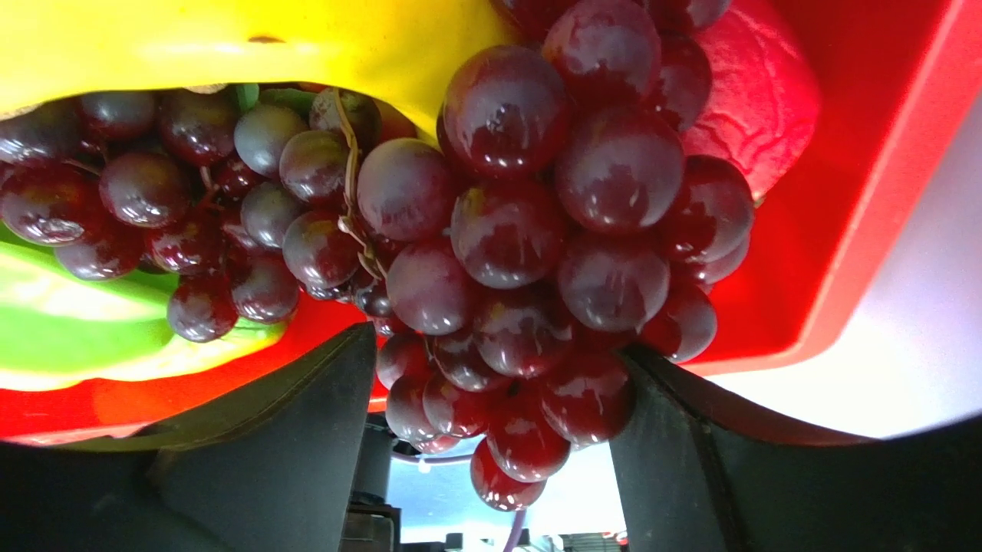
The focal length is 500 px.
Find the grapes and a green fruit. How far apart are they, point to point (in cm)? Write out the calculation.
Grapes: pixel (518, 219), depth ≈ 8.8 cm
Green fruit: pixel (69, 322), depth ≈ 15.8 cm
Gap in the image plane ≈ 14.2 cm
Depth gap = 15.8 − 8.8 = 7.0 cm
Total distance = √(gap in the image plane² + depth gap²) = √(14.2² + 7.0²) = 15.8 cm
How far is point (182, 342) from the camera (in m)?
0.194
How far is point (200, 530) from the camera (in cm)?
6.2
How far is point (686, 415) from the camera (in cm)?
7.9
